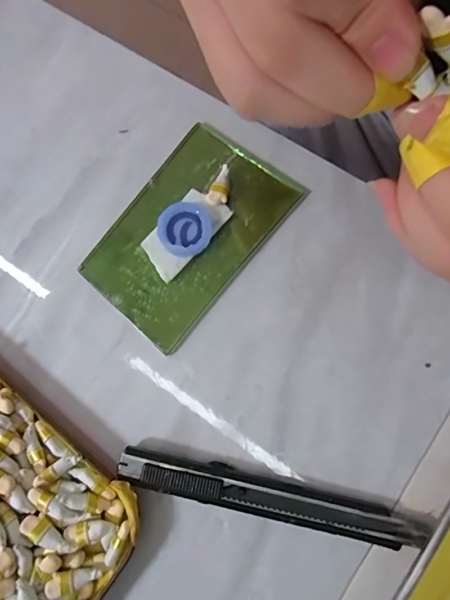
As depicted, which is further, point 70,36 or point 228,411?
point 70,36

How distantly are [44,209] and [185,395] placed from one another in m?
0.125

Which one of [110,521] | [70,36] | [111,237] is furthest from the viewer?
[70,36]

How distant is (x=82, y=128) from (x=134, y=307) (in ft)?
0.355

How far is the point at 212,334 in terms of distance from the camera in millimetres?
196

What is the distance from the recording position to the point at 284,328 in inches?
7.68

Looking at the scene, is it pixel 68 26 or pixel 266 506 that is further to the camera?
pixel 68 26

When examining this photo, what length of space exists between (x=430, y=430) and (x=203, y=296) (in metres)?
0.121

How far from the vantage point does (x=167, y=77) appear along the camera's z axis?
22.3cm

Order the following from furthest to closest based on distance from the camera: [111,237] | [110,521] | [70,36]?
[70,36]
[111,237]
[110,521]

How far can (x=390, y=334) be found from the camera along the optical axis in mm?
190

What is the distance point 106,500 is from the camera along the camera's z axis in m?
0.175

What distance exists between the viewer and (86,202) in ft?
0.706

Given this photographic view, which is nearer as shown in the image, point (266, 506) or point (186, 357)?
point (266, 506)

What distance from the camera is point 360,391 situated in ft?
0.610

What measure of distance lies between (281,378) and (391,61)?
132 millimetres

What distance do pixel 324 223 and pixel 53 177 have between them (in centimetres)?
14.8

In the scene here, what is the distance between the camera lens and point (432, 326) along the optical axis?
0.189 meters

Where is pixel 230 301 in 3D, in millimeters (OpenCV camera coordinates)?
(3, 1, 199)

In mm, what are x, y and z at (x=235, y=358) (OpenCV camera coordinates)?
(5, 28, 193)

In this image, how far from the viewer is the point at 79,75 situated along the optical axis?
22.9cm

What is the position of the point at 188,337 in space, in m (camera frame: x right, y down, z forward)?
(-0.018, 0.018, 0.197)
